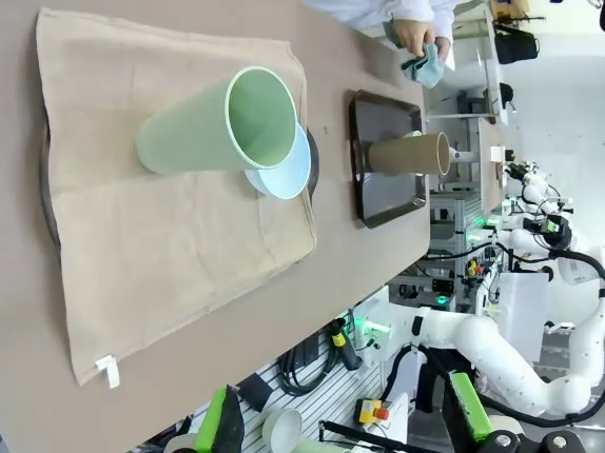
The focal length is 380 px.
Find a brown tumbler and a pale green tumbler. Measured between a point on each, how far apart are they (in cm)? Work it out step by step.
Brown tumbler: at (424, 153), depth ≈ 70.9 cm
Pale green tumbler: at (195, 125), depth ≈ 28.6 cm
Difference across the image ≈ 32.0 cm
Depth difference = 70.9 - 28.6 = 42.3 cm
Total distance = sqrt(difference across the image^2 + depth difference^2) = sqrt(32.0^2 + 42.3^2) = 53.0 cm
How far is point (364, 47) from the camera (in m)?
0.764
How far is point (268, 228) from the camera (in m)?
0.542
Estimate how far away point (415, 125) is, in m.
1.015
